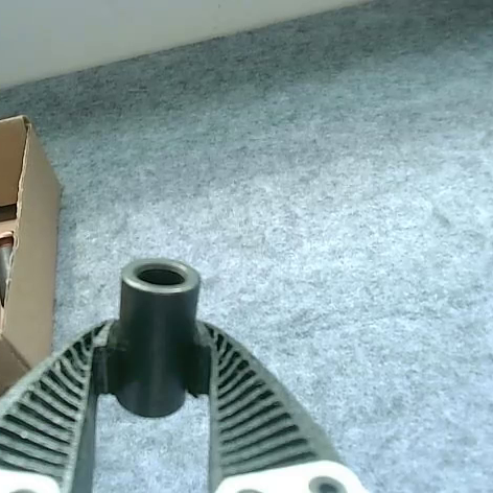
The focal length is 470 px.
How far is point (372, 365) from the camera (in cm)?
19.7
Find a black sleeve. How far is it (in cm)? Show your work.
Pixel: (161, 305)
Endpoints: (157, 259), (157, 417)
Apparent size = 417 - 259 = 158 px
True size ~ 3.8 cm
Depth = focal length * true size / apparent size = 470 * 3.8 / 158 = 11.3 cm
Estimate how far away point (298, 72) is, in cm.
35.7
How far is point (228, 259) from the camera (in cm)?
24.8
